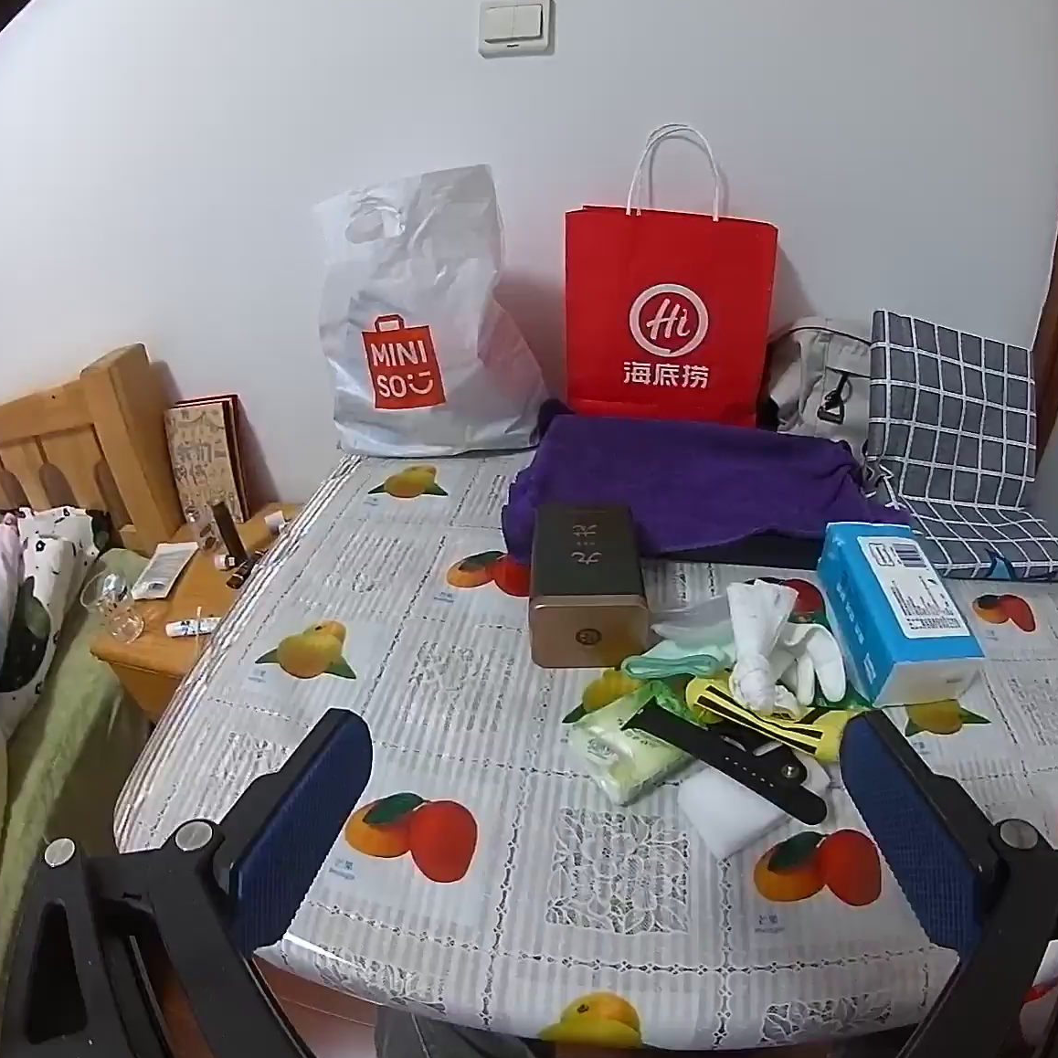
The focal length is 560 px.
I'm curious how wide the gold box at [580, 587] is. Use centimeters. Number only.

7.7

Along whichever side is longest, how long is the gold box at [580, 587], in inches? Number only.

5.0

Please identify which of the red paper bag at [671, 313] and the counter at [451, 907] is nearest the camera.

counter

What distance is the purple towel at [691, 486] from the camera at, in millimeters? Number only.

586

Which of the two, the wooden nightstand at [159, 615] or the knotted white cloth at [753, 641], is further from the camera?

wooden nightstand

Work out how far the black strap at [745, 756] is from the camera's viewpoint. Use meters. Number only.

0.309

